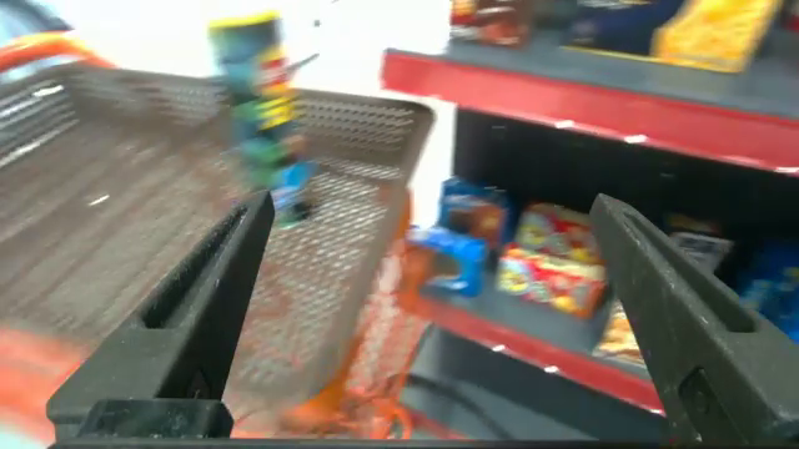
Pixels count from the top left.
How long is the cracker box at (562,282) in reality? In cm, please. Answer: Approximately 15.8 cm.
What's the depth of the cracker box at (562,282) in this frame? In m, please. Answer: Approximately 0.644 m.
